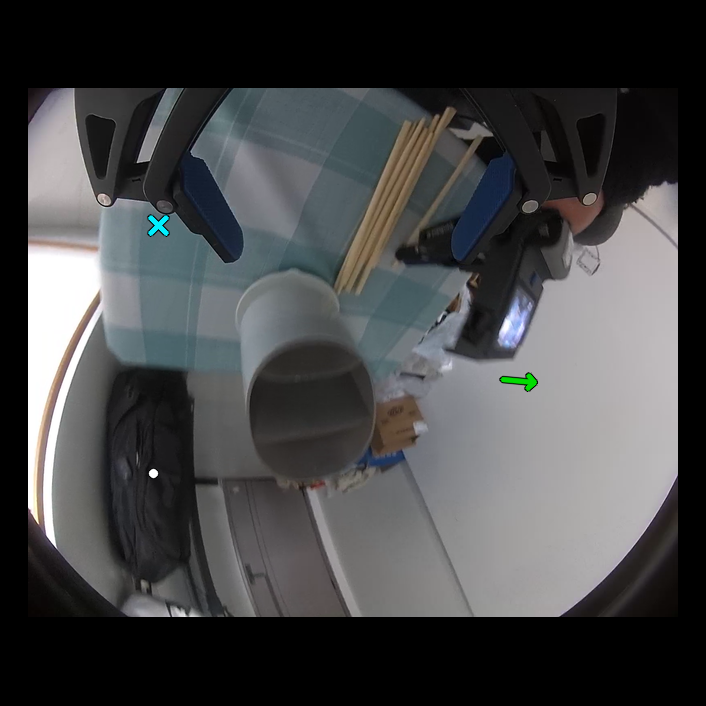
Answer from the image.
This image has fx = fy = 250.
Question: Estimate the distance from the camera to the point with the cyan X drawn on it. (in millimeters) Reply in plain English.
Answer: Depth: 157mm.

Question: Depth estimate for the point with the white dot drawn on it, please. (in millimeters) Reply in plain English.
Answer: It's about 254mm away.

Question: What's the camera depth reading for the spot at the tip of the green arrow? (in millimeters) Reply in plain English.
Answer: Depth: 768mm.

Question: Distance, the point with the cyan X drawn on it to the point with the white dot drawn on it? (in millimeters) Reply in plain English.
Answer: I'd say 351mm.

